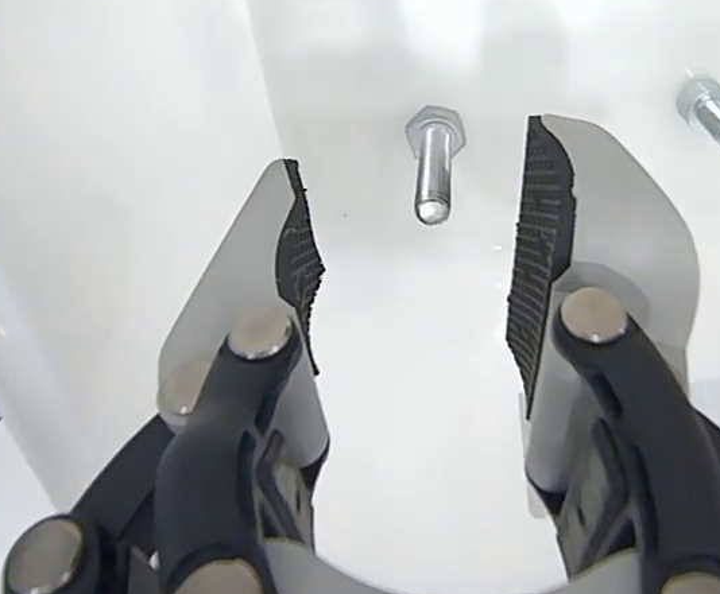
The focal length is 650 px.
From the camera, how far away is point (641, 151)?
6.30 inches

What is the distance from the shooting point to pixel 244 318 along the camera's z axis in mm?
95

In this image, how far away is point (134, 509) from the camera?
0.08 meters

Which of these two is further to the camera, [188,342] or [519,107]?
[519,107]

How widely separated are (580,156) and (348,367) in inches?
5.31

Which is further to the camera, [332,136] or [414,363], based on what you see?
[414,363]

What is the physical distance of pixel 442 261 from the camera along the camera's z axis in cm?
19.2

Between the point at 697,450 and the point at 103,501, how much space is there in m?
0.07

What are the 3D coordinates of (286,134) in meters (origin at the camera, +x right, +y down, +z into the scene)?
(-0.021, -0.042, 0.171)

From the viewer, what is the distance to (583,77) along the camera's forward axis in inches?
5.87

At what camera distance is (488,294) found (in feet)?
0.65

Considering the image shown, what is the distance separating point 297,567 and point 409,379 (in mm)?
158

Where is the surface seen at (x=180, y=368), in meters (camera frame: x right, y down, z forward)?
(-0.023, 0.009, 0.091)

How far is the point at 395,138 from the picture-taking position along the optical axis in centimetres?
16.7

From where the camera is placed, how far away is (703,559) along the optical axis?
63 millimetres

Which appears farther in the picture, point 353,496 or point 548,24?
point 353,496

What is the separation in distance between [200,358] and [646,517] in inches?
2.30
